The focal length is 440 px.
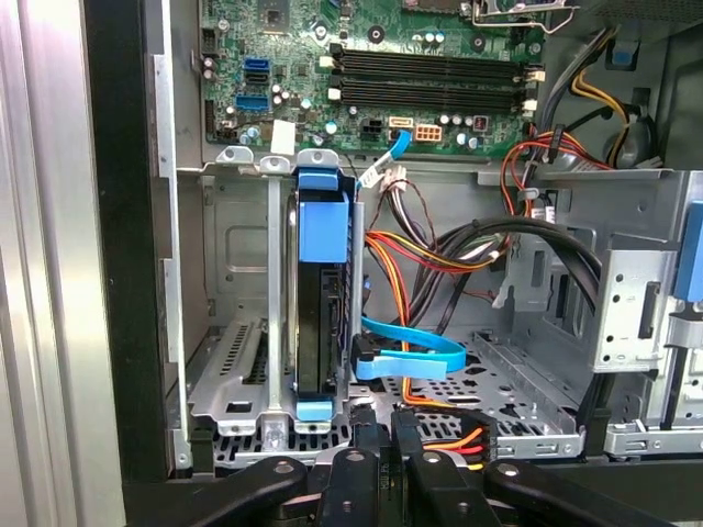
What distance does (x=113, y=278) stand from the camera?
0.171m

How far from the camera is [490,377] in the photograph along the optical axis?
1.000 ft

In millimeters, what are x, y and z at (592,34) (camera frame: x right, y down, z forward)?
(186, -180, 330)

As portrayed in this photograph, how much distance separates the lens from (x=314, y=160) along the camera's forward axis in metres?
0.185

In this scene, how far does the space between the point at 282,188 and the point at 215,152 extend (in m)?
0.154

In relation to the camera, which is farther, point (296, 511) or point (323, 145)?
point (323, 145)

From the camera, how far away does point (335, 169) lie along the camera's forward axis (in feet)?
0.623

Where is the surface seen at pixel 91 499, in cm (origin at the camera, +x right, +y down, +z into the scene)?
(-22.9, 20.3, 37.9)

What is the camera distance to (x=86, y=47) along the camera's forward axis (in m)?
0.156

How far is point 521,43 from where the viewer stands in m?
0.325

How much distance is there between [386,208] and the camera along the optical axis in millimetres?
345

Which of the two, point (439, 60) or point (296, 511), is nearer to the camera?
point (296, 511)

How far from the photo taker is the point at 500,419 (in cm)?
24.7

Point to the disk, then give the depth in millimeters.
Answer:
(324, 290), 202 millimeters

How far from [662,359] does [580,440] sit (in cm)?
6.0

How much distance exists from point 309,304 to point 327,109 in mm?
178

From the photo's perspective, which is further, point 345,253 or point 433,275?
point 433,275

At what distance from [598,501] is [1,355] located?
42.6cm
